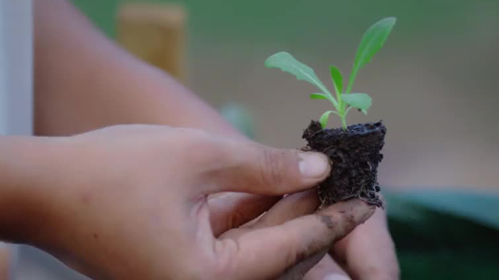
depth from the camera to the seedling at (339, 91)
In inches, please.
18.5 in

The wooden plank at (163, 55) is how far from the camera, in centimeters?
76.9 cm

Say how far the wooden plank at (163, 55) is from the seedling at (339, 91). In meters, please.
0.324 m

